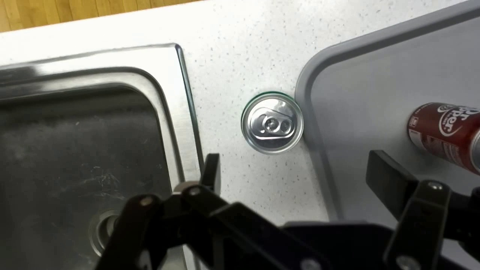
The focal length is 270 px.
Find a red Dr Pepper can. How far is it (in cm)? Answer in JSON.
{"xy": [444, 124], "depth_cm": 26.2}
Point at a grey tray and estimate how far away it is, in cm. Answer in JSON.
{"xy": [405, 66], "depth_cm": 31.6}
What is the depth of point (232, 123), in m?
0.344
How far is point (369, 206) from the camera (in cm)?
35.1
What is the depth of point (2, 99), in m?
0.366
